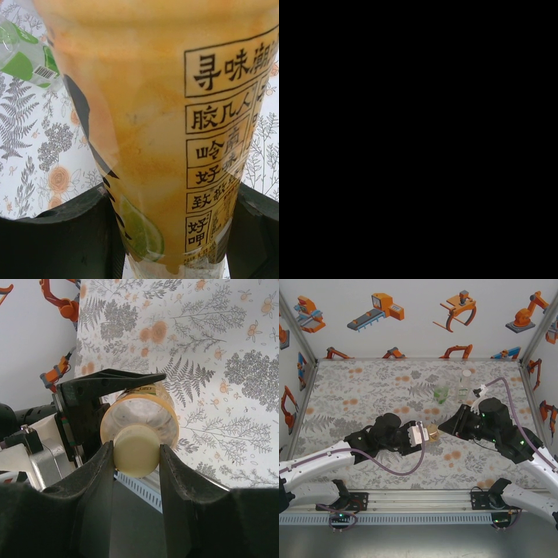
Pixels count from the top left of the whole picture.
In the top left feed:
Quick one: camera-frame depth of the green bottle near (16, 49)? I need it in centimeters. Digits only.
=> 28.9
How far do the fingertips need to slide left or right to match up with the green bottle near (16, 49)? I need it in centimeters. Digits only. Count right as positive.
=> -20.1
